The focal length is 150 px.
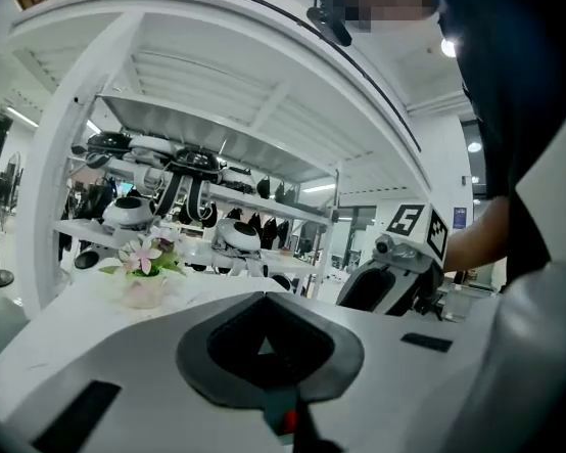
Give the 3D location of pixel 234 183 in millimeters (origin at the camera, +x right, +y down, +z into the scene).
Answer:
(-291, -260, 877)

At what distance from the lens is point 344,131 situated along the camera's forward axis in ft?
6.467

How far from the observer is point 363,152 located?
240.1 centimetres

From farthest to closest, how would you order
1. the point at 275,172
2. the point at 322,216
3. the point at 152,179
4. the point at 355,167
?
the point at 355,167 → the point at 275,172 → the point at 322,216 → the point at 152,179

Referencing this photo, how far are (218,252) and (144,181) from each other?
593 mm

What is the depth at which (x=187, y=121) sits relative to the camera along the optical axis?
2.437ft

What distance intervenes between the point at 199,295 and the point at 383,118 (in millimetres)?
2434

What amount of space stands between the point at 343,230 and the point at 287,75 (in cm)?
450.6

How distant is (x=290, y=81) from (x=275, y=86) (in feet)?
1.290

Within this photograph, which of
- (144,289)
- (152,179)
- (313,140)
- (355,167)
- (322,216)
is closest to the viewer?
(144,289)

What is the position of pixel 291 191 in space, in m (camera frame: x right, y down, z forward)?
(0.104, -0.405, 1.772)

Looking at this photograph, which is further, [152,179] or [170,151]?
[170,151]

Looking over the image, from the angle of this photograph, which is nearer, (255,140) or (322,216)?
(255,140)

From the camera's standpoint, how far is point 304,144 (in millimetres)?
2582

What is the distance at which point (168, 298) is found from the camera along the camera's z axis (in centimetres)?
32.5

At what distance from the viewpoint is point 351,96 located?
47.25 inches

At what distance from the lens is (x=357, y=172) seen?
3.183m

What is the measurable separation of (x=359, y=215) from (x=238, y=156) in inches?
169.12

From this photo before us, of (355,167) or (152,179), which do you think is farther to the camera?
(355,167)

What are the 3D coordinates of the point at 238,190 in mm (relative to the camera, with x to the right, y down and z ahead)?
(-263, -213, 874)

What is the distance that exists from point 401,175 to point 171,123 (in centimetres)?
333.0

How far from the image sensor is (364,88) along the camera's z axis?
47.34 inches

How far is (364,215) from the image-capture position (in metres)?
4.442
